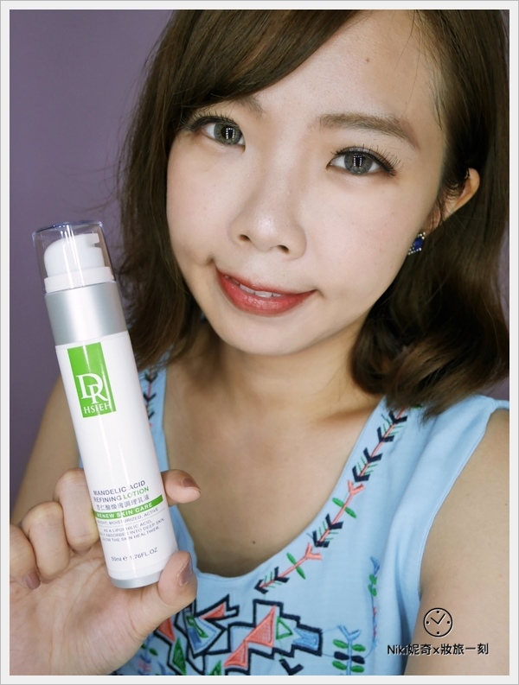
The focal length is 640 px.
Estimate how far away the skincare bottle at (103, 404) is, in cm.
28.7
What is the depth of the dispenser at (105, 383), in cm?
28.7
